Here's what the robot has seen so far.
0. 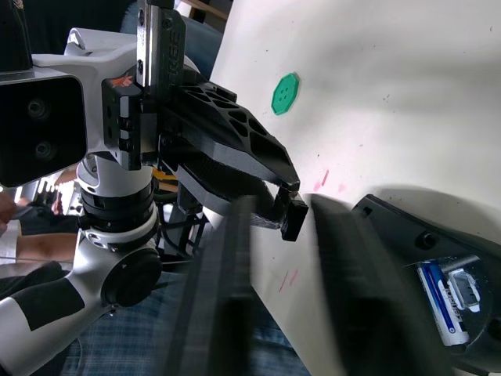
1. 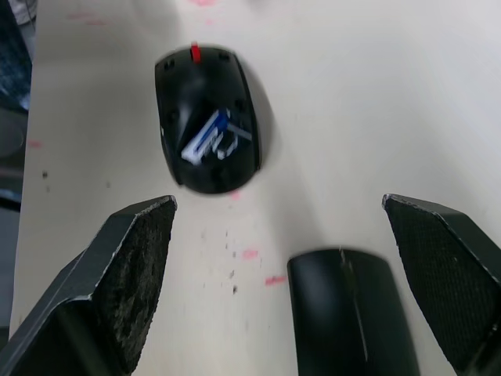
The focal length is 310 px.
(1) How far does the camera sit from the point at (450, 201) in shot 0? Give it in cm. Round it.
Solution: 16
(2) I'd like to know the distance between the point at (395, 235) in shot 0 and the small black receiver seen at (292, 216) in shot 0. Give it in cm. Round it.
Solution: 8
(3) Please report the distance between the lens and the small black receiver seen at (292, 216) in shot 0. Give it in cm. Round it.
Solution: 11
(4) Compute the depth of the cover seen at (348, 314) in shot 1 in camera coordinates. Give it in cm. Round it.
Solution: 14
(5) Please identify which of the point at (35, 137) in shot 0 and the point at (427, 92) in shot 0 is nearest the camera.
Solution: point at (35, 137) in shot 0
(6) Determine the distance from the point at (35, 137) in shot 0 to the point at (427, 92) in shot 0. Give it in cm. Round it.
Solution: 21
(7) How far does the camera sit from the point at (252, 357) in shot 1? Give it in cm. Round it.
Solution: 15
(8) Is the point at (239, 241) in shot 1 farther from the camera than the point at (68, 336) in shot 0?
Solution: no
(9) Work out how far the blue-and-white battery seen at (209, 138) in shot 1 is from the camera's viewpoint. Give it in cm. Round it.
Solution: 17
